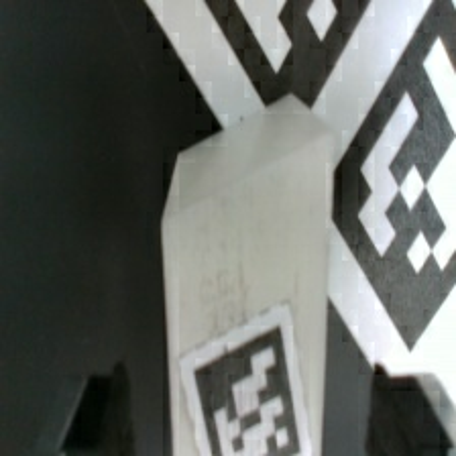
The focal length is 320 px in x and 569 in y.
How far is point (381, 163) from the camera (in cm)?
10.2
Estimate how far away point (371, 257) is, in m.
0.11
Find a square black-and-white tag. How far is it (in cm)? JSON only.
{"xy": [243, 387], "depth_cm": 7.3}
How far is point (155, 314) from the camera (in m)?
0.11
